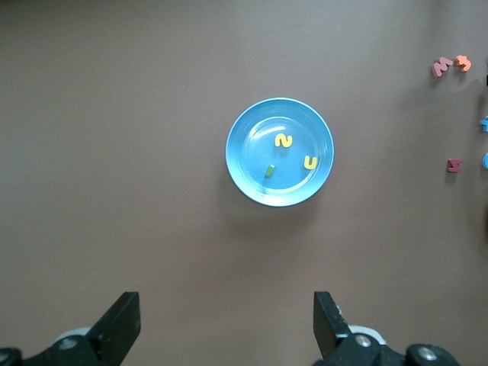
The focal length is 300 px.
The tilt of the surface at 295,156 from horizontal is 1°.
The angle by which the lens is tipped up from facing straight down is 5°.
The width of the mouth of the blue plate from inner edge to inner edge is 7 in.
